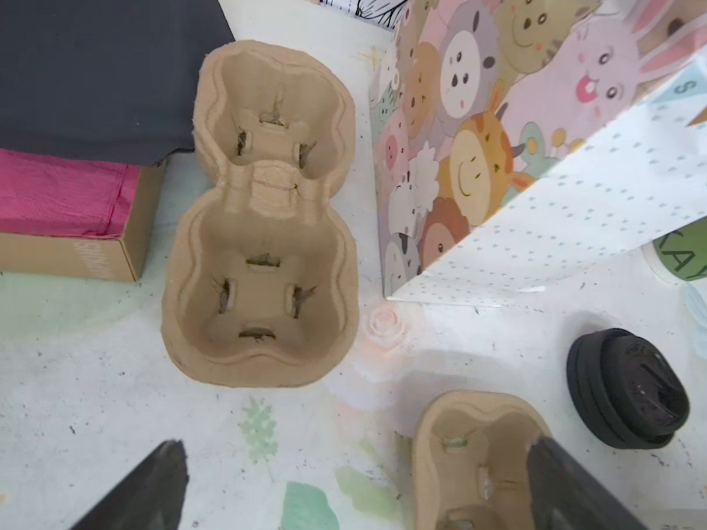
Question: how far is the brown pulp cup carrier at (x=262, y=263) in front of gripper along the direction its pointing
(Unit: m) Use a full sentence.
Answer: In the pointing direction, the distance still to close between the jaws and the brown pulp cup carrier at (x=262, y=263) is 0.164 m.

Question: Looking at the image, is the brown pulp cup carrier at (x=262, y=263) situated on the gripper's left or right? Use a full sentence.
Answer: Measured against the claw, the brown pulp cup carrier at (x=262, y=263) lies left.

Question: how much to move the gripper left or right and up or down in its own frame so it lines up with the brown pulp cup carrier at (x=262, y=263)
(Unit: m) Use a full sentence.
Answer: The alignment correction needed for the brown pulp cup carrier at (x=262, y=263) in the tool frame is 0.061 m left and 0.041 m down.

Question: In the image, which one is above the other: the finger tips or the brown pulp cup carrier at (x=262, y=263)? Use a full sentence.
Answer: In the image, the brown pulp cup carrier at (x=262, y=263) is above the finger tips.

